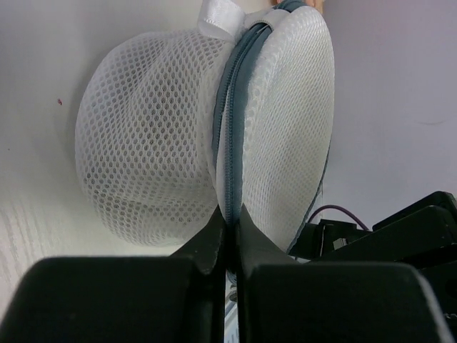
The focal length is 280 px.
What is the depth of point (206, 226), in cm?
10.8
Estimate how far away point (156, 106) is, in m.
0.145
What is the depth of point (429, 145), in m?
0.596
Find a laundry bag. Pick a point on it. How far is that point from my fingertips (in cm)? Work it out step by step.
Where the fingertips would meet: at (229, 207), depth ~ 14.9 cm
Laundry bag: at (210, 116), depth ~ 12.6 cm
Forward = object depth - fingertip depth = 12.6 - 14.9 = -2.3 cm
Right of the fingertips ~ -0.8 cm
Down from the fingertips ~ -4.4 cm
Total distance = sqrt(forward**2 + right**2 + down**2) = sqrt((-2.3)**2 + (-0.8)**2 + (-4.4)**2) = 5.0 cm
